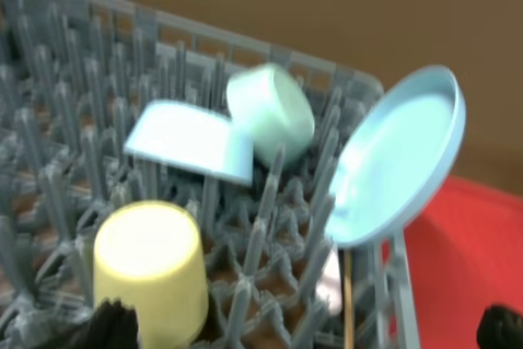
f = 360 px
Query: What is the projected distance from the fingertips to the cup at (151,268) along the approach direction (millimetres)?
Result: ~83 mm.
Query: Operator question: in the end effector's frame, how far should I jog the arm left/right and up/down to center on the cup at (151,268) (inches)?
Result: 3.3 in to the left, 1.8 in down.
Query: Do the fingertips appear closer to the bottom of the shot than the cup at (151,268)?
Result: Yes.
